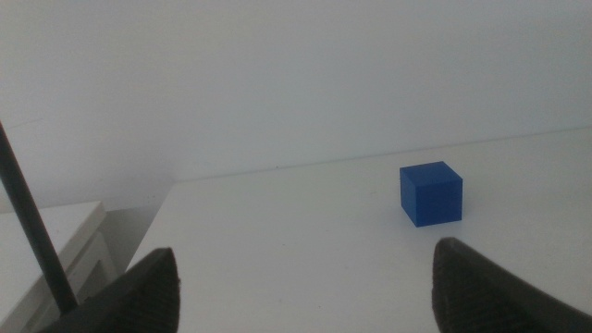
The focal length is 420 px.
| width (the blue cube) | 6.5cm. |
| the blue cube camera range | 42.4cm. |
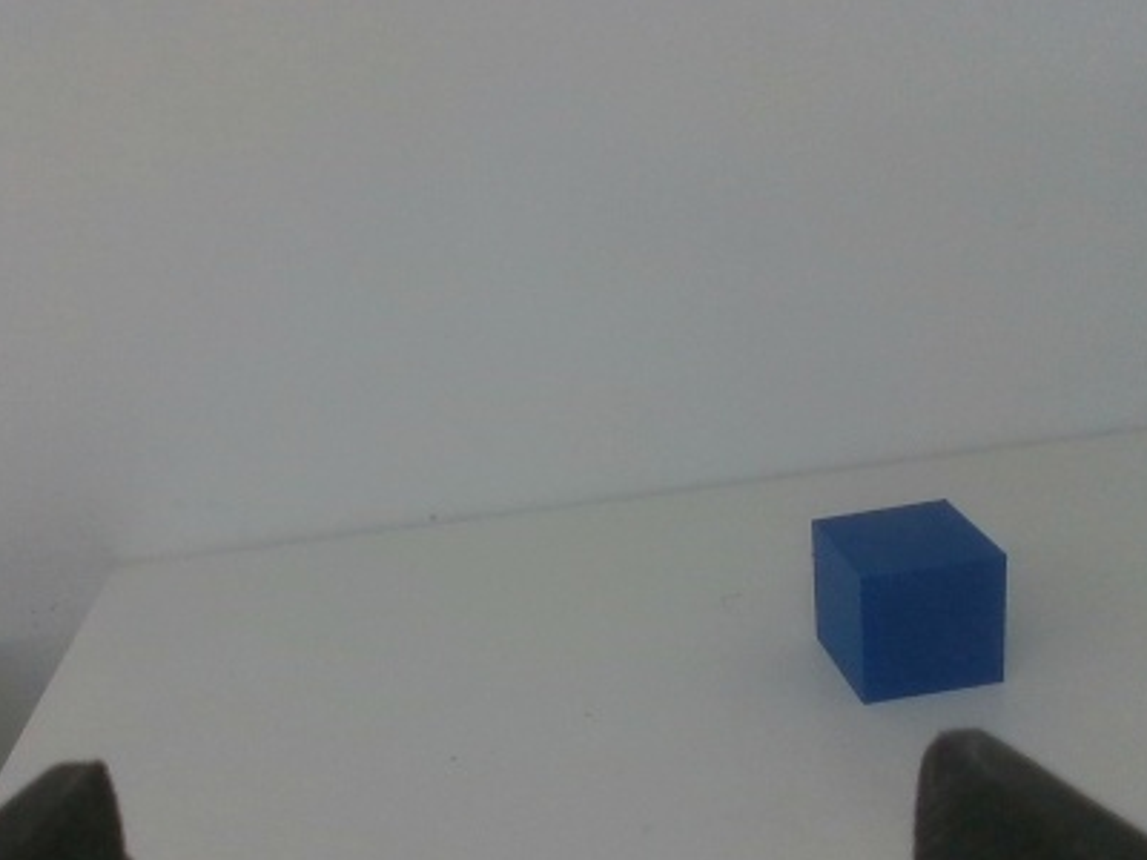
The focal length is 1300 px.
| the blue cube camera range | 42.4cm. |
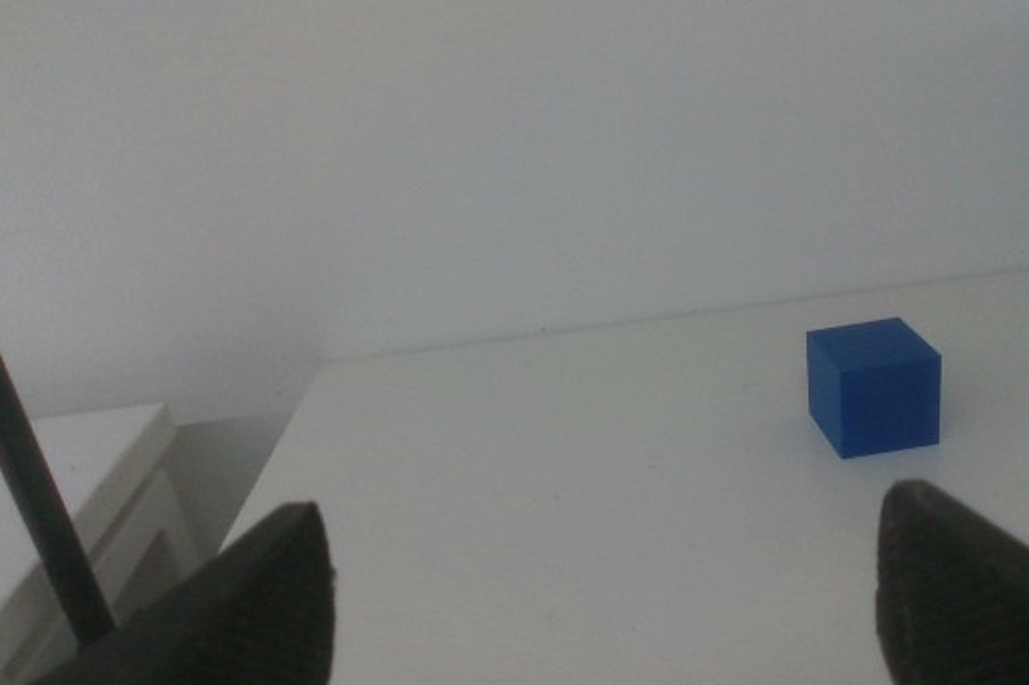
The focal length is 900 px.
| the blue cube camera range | 42.5cm. |
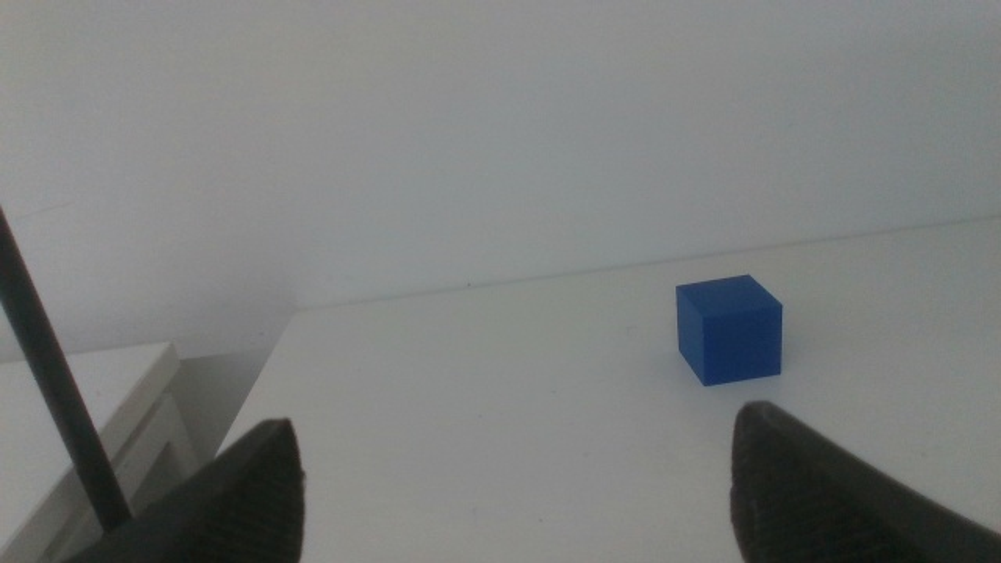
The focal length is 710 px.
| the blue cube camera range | 42.3cm. |
